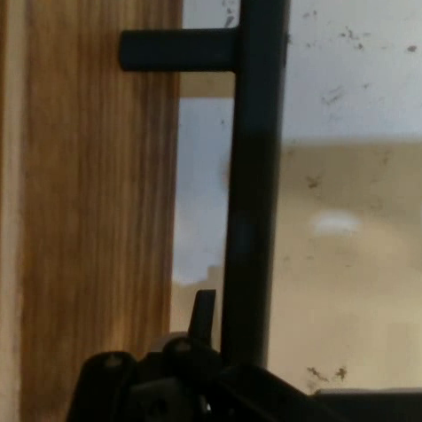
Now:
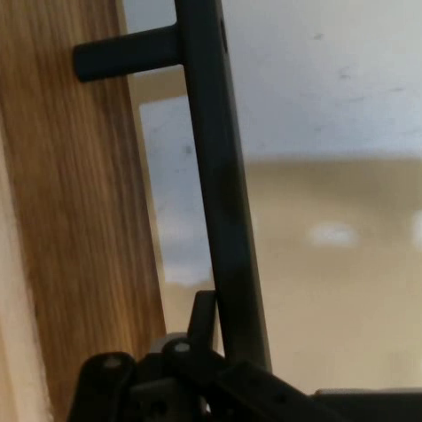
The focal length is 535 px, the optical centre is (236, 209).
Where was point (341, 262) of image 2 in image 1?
out of view
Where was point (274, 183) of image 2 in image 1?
out of view
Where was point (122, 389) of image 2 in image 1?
on the gripper
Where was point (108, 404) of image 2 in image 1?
on the gripper
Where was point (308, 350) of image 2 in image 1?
out of view
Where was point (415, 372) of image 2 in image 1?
out of view
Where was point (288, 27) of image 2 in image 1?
out of view
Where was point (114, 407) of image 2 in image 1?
on the gripper
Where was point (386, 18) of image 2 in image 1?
out of view
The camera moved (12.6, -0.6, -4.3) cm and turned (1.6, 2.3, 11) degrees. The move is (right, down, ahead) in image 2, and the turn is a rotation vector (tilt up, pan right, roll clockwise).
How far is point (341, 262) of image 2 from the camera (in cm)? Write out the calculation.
Match in image 1: out of view, so can't triangulate
Depth ~ 25.2 cm
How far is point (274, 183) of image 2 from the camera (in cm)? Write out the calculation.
Match in image 1: out of view, so can't triangulate
Depth ~ 25.6 cm
